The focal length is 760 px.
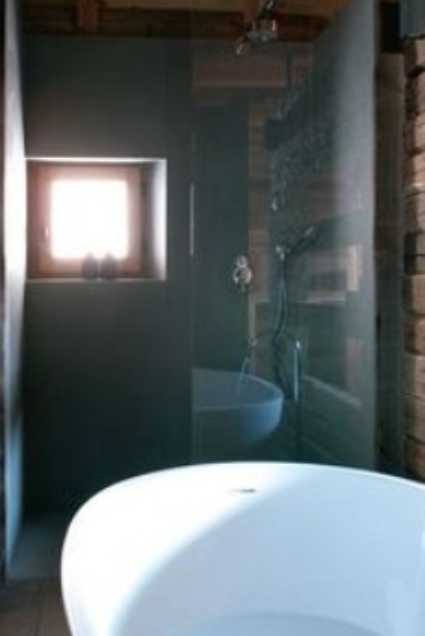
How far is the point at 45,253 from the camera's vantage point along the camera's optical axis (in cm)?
385

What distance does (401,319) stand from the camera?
2.88 metres

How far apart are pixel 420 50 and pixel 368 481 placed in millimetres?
1533

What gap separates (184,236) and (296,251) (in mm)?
606

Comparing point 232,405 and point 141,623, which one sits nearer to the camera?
point 141,623

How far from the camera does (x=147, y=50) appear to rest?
378cm

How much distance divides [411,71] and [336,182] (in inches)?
23.2

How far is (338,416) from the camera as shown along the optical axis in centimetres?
324

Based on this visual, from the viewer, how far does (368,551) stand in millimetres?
2277

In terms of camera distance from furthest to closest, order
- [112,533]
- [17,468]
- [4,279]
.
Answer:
[17,468] → [4,279] → [112,533]

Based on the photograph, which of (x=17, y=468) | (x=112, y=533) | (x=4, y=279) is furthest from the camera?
(x=17, y=468)

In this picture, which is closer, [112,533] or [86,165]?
[112,533]

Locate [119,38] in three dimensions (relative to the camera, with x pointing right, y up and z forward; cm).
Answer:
(-47, 142, 377)

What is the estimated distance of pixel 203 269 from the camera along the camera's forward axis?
3.71 metres

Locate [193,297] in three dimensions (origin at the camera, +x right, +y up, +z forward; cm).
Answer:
(-9, 10, 376)

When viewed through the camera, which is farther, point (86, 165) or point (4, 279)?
point (86, 165)

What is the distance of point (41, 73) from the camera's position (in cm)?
372

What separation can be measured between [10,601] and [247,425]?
1371 millimetres

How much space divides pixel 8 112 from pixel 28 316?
1192 mm

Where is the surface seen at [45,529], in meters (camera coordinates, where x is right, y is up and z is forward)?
(-0.77, -0.97, 3.49)

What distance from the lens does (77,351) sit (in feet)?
12.5

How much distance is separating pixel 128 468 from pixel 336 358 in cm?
129

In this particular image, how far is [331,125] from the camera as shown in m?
3.26
